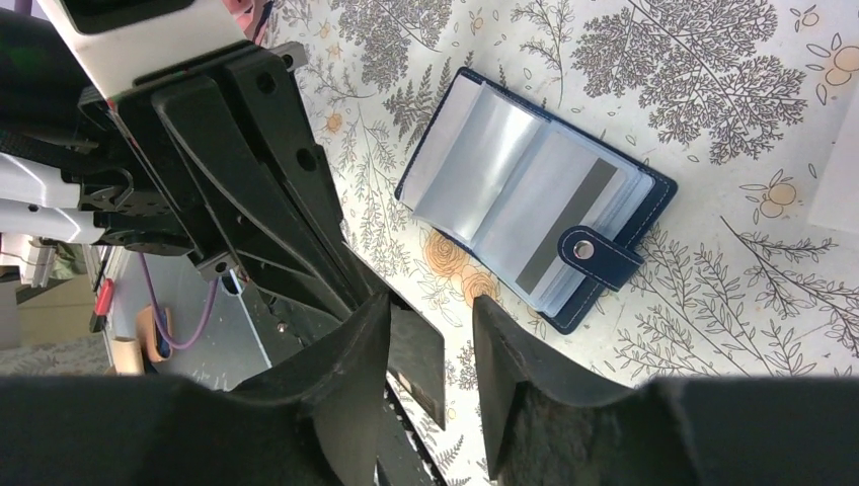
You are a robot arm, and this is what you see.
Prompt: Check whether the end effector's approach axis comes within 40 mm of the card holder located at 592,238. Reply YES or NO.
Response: NO

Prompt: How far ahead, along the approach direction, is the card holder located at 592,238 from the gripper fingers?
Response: 6.1 cm

